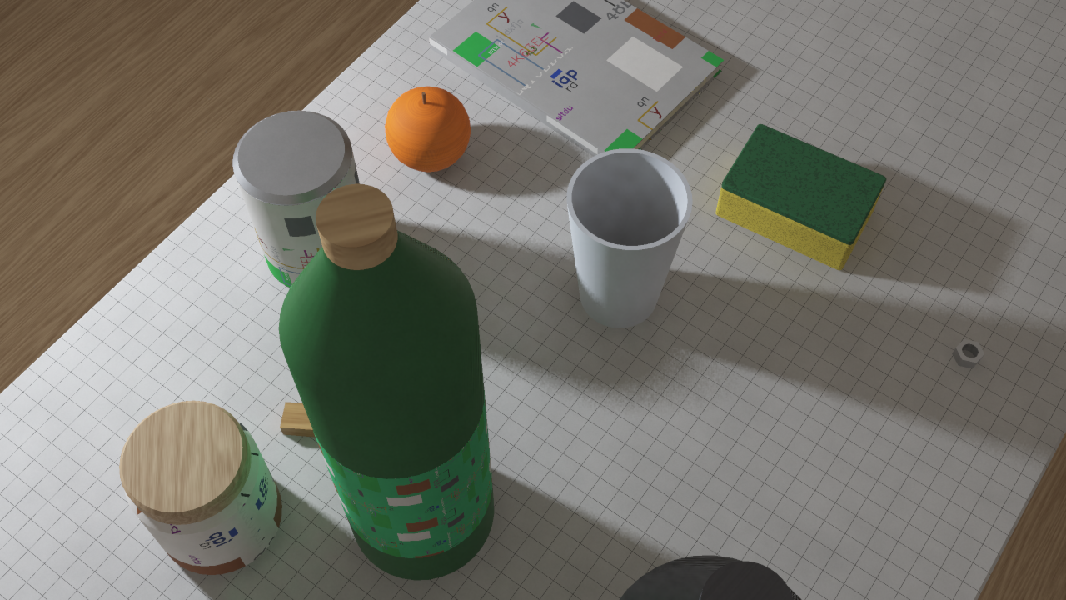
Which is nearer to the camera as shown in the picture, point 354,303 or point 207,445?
point 354,303

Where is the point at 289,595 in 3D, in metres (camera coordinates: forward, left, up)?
(0.688, 0.144, -0.174)

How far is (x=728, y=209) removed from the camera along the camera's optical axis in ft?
2.674

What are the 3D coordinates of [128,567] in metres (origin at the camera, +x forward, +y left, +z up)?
(0.697, 0.242, -0.160)

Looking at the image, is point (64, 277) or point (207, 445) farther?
point (64, 277)

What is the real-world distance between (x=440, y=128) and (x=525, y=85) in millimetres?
100

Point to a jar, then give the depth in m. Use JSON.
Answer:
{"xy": [201, 487], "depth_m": 0.623}

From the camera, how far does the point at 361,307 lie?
46.8 cm

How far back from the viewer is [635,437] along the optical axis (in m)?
0.740

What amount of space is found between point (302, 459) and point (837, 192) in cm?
39.7

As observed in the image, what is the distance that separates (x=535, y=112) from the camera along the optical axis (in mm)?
872

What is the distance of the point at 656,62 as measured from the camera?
34.96 inches

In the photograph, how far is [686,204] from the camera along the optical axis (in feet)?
2.300

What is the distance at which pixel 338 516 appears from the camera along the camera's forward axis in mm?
713

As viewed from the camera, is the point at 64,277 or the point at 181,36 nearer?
the point at 64,277

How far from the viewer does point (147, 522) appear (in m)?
0.632

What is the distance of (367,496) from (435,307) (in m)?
0.143

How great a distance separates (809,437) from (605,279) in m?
0.165

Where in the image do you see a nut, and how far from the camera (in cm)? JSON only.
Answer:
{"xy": [970, 347], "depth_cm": 76.8}
